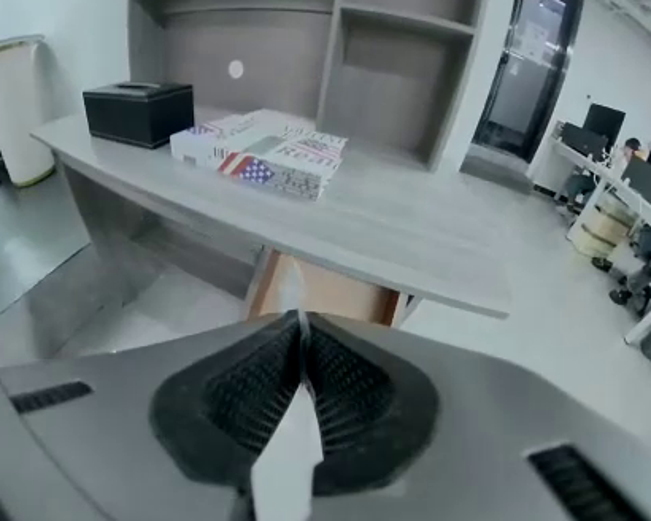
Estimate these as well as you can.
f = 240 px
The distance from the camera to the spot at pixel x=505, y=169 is 275.1 cm.
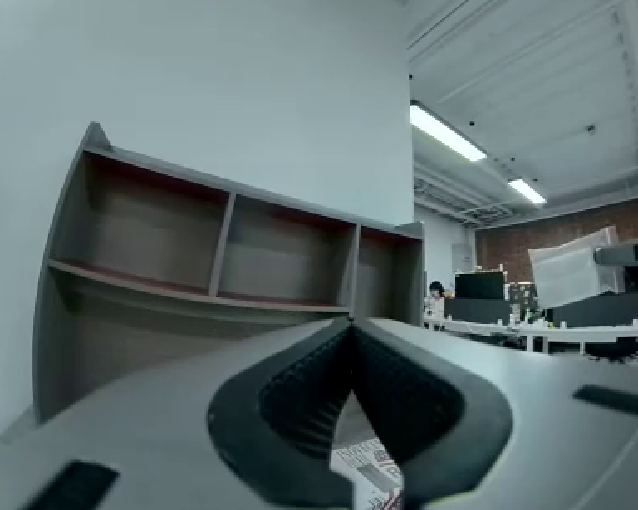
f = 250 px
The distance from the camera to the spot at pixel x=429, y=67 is 161.9 cm.
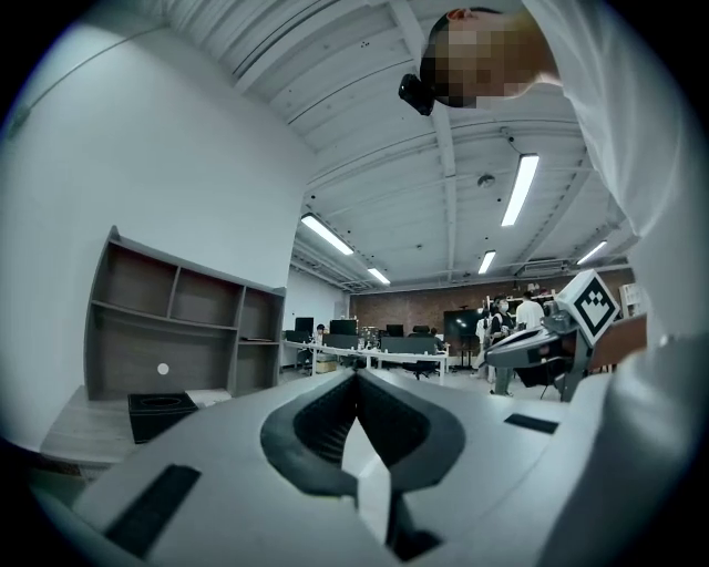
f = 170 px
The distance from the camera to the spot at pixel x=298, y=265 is 442.6 cm.
